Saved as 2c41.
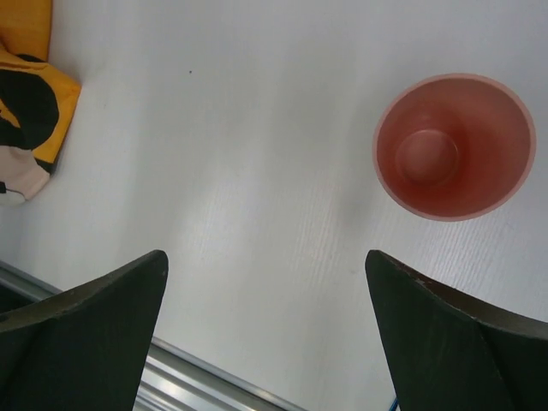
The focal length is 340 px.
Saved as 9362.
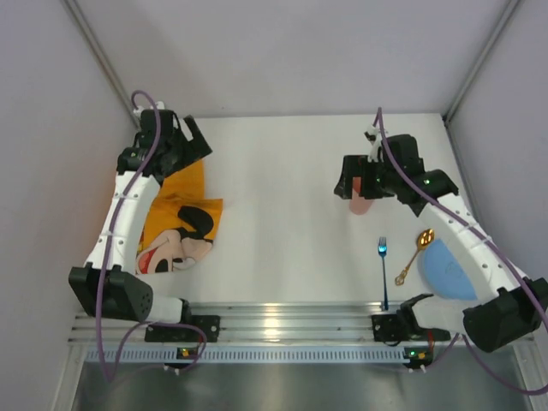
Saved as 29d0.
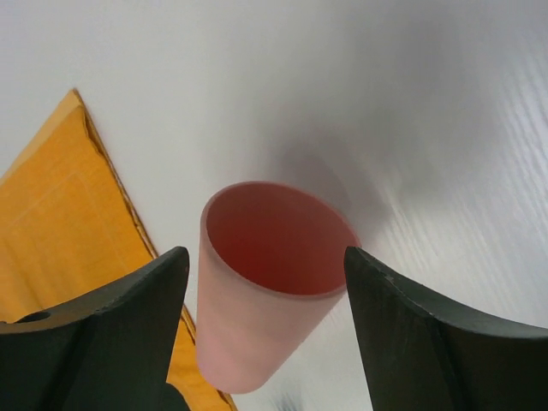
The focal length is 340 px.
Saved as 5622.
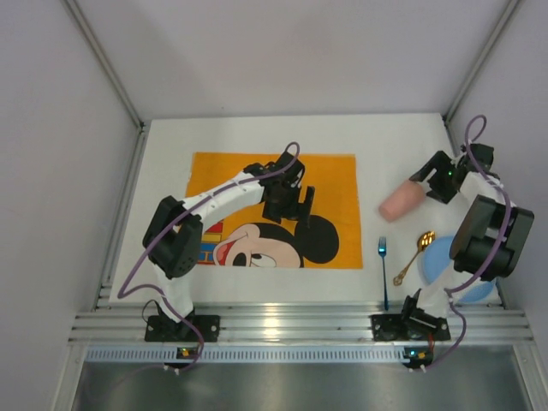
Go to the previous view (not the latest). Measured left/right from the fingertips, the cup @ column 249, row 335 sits 7 millimetres to the left.
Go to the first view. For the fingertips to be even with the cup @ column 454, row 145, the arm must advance 159 millimetres.
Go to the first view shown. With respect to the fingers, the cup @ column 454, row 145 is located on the right.
